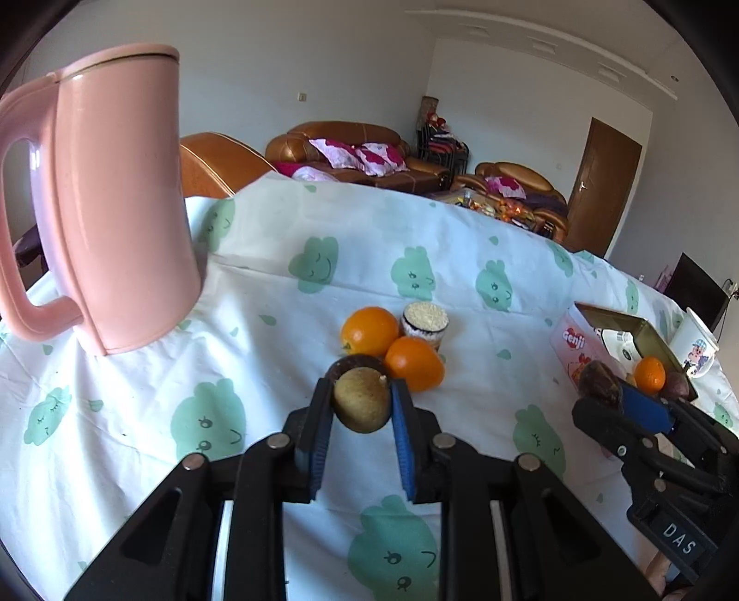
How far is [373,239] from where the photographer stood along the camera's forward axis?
27.2 centimetres

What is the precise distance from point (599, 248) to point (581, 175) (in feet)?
3.766

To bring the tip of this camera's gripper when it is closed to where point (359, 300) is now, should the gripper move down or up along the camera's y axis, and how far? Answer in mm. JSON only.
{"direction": "up", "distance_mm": 48}

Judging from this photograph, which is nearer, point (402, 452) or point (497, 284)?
point (402, 452)

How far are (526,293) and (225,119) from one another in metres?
2.404

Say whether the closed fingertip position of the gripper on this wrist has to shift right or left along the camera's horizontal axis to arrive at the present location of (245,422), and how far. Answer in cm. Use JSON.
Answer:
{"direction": "left", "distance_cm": 6.3}

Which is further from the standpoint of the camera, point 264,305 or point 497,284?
point 497,284

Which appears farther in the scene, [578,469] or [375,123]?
[375,123]

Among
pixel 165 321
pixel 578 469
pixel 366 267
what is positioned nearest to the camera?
pixel 578 469

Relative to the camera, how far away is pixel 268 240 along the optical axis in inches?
10.20

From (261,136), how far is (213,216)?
2406 millimetres

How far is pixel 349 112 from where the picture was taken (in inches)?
101.91

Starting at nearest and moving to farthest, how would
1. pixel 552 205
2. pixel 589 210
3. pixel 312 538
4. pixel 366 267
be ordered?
pixel 312 538
pixel 366 267
pixel 552 205
pixel 589 210

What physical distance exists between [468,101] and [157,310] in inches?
188.05

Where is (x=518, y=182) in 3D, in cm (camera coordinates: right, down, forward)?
(211.3, -180.0, 305.5)

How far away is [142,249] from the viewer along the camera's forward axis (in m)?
0.146

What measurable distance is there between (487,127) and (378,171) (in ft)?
8.134

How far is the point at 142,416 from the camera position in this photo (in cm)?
12.4

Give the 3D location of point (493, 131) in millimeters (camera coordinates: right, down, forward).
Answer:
(1967, -2748, 3212)

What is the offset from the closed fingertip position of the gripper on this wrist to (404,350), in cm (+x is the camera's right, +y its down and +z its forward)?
(2.6, -1.4, 3.8)

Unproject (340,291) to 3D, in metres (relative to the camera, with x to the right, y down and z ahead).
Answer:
(-0.018, -0.022, 0.247)

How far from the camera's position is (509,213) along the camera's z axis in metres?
1.816

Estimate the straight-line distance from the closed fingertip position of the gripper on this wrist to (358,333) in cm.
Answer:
5.5

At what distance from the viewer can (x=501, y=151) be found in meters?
3.299

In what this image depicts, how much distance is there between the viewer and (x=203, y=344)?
175 mm

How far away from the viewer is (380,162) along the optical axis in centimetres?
242.4

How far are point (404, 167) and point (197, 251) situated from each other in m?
3.087
